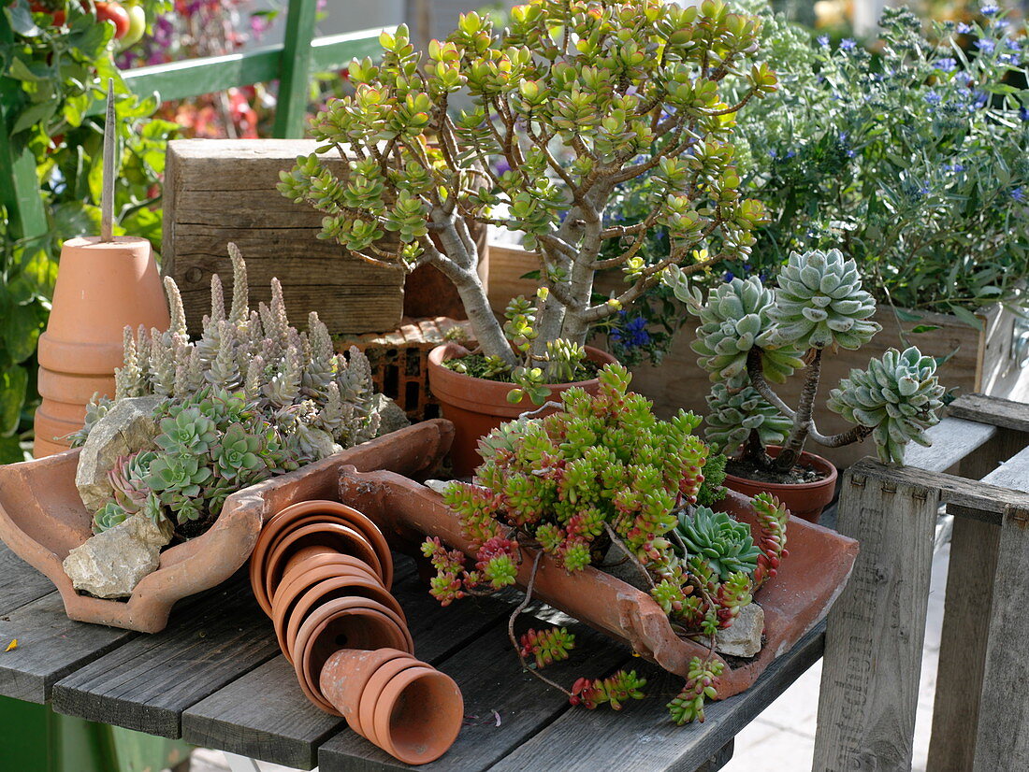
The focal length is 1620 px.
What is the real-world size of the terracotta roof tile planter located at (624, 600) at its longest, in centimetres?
40.6 centimetres.
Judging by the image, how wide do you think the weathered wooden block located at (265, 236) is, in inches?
9.2 inches.
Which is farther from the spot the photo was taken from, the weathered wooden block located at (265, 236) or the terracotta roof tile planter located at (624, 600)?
The weathered wooden block.
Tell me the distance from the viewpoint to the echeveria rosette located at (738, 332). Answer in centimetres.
141.4 centimetres.
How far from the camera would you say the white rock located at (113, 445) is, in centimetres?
135.6 centimetres.
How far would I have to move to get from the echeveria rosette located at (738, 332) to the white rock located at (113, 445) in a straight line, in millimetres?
543 millimetres.
